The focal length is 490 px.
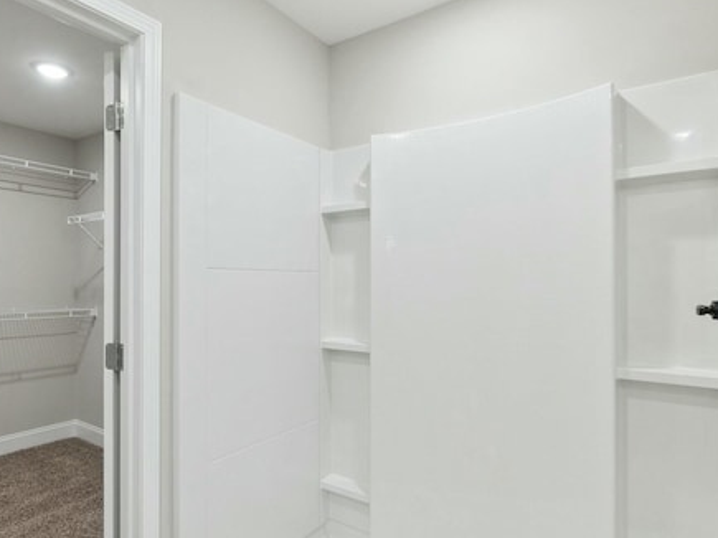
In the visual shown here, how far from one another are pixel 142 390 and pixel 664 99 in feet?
6.46

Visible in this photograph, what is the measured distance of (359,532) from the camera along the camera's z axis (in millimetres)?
2259

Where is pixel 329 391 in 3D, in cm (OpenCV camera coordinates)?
(-15, 61, 237)

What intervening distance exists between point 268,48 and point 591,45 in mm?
1297

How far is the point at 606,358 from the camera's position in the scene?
5.52ft

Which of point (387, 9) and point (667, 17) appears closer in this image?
point (667, 17)

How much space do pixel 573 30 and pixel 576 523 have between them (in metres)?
1.81

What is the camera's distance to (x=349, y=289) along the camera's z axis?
236cm

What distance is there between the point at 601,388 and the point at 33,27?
2.86 m

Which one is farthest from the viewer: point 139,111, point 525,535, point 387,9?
point 387,9

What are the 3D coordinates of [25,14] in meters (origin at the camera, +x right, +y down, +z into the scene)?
(-1.50, -1.14, 2.09)

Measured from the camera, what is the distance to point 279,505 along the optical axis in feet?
6.77

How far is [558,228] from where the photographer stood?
1.79 metres

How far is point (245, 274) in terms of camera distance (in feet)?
6.25

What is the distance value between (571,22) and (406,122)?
74 cm

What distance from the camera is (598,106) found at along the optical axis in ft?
5.61

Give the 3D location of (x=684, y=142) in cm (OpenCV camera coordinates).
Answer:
(105, -41, 169)

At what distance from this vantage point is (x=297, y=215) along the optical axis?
2197 millimetres

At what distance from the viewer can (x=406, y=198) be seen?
82.4 inches

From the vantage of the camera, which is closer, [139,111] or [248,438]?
[139,111]

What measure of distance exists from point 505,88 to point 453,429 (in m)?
1.42

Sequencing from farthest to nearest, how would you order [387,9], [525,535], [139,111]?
[387,9], [525,535], [139,111]
